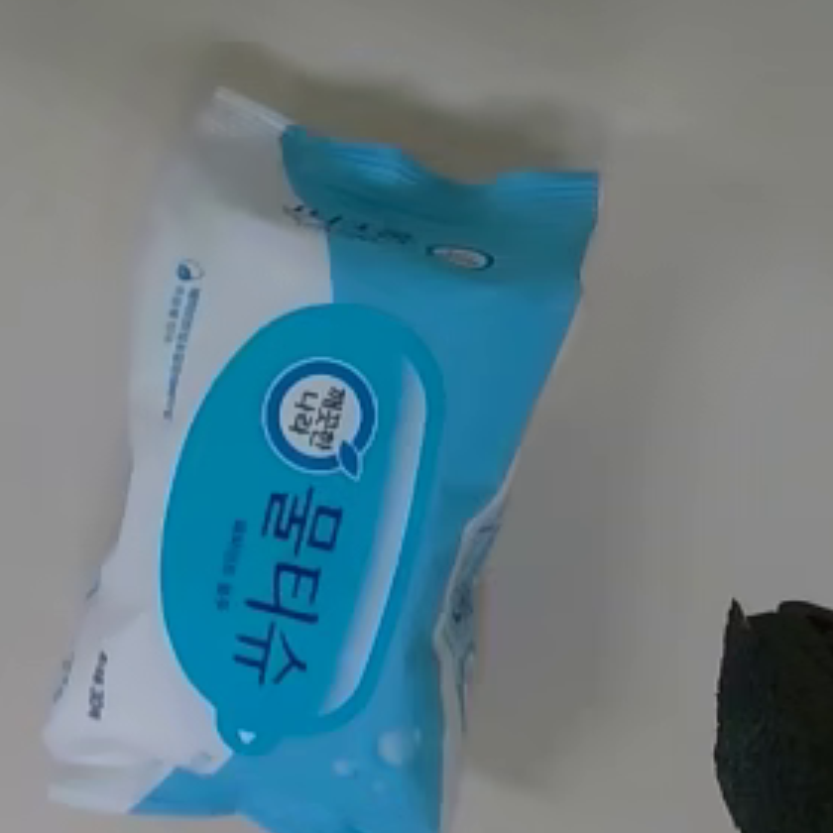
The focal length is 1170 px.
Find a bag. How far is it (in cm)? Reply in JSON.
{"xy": [352, 313], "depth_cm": 20.4}
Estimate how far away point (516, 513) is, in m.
0.26
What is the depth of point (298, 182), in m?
0.22
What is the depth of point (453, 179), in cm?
25.1
